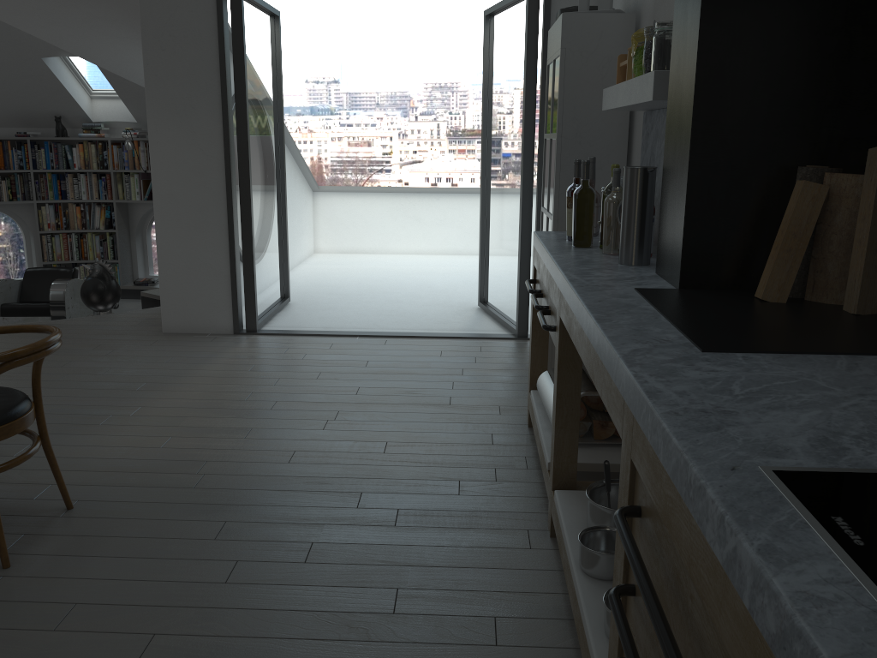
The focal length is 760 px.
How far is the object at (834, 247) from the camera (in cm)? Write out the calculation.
Endpoints: (844, 173), (823, 303)
Physical size ≈ 35.1 cm
Apparent size = √((844 - 823)² + (303 - 173)²) = 132 px
Depth = focal length × physical size / apparent size = 760 × 35.1 / 132 = 202.1 cm
